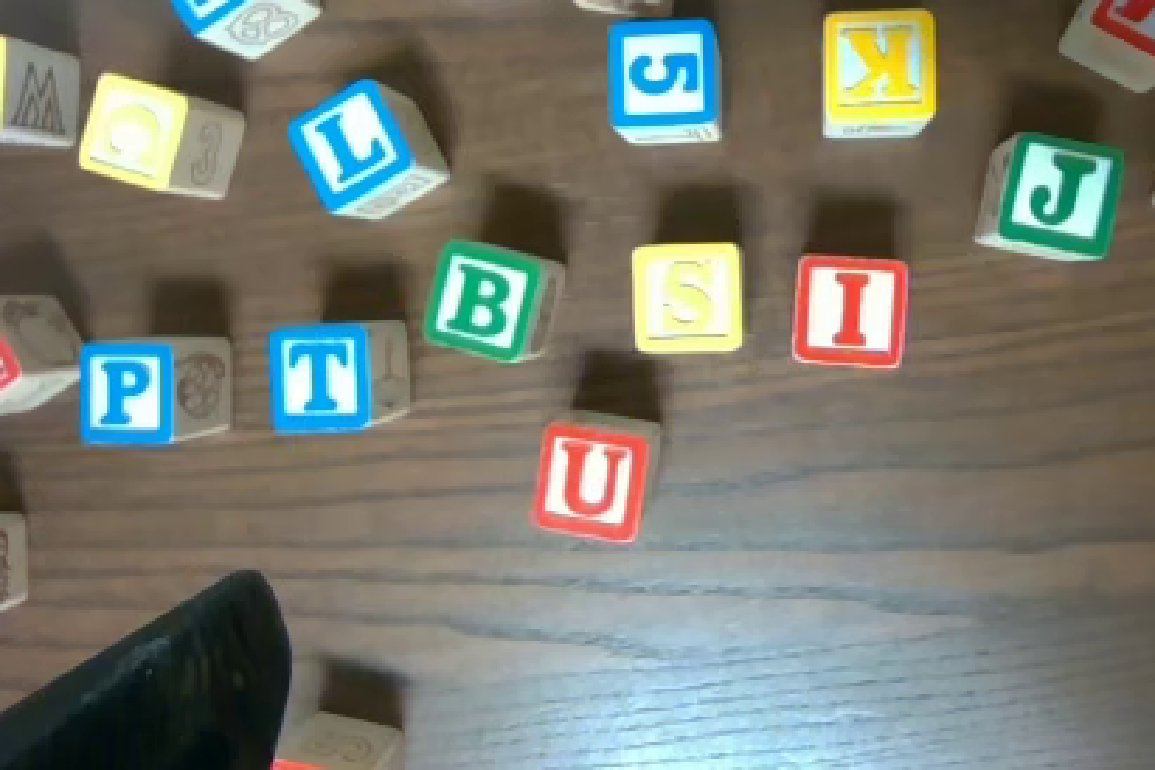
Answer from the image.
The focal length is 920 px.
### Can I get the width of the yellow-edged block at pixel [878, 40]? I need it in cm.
A grasp on the yellow-edged block at pixel [878, 40] requires a jaw opening of about 3.0 centimetres.

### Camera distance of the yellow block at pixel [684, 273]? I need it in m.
The yellow block at pixel [684, 273] lies at roughly 0.256 metres from the camera.

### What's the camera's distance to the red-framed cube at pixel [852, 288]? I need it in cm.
The red-framed cube at pixel [852, 288] appears at a camera distance of 25.2 centimetres.

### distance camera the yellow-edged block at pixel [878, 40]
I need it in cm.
Along the camera's viewing axis, the yellow-edged block at pixel [878, 40] is 25.1 centimetres out.

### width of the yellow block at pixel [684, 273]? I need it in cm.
For the yellow block at pixel [684, 273], the width is 2.9 centimetres.

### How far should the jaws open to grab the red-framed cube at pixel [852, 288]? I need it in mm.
A grasp on the red-framed cube at pixel [852, 288] requires a jaw opening of about 30 millimetres.

